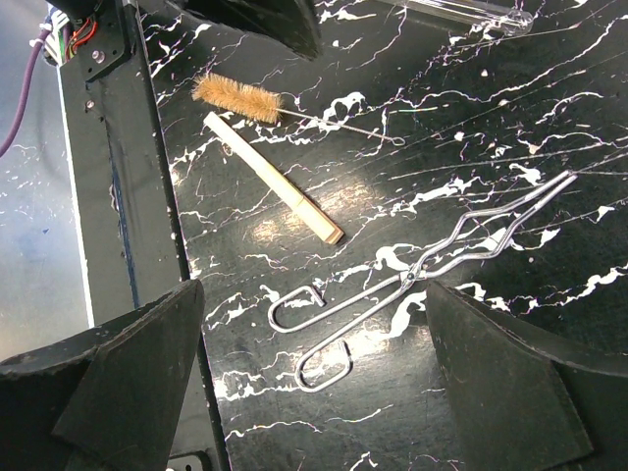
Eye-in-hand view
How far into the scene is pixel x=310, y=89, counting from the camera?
33.0 cm.
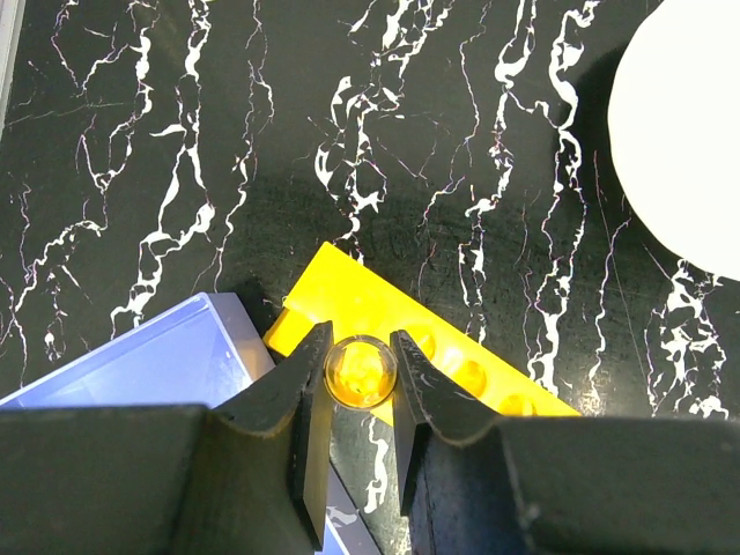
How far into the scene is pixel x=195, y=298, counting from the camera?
23.4 cm.
